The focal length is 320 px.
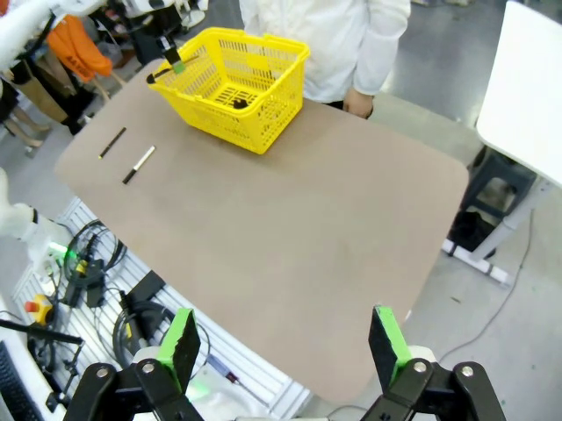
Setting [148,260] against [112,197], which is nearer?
[148,260]

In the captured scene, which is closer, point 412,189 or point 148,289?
point 412,189

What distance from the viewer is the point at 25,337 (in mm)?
782

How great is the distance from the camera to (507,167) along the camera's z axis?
1165 mm

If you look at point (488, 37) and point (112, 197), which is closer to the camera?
point (112, 197)

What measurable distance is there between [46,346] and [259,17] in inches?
46.93

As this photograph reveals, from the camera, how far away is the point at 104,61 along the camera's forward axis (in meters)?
2.231

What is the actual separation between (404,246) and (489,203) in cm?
133.9

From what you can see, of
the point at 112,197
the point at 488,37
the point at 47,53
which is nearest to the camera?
the point at 112,197

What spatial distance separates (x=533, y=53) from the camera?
2.703 ft

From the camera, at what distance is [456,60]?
207.3 cm

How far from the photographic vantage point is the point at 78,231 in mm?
956

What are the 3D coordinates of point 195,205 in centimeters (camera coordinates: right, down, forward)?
(-20.4, -2.9, 73.9)

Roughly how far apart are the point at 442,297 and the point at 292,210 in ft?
3.671

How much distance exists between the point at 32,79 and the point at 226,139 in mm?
2246

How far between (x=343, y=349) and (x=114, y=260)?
694 millimetres

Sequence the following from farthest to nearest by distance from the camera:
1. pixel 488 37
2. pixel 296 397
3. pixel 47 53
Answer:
pixel 488 37 > pixel 47 53 > pixel 296 397

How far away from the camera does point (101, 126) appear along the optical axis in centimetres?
97.3

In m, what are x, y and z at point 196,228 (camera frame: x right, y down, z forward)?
(-0.194, 0.024, 0.711)

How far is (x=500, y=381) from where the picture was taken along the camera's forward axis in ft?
3.728

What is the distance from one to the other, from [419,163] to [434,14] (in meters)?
2.784

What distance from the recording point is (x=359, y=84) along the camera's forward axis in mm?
824

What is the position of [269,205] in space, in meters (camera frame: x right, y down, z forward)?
(-0.027, -0.027, 0.703)
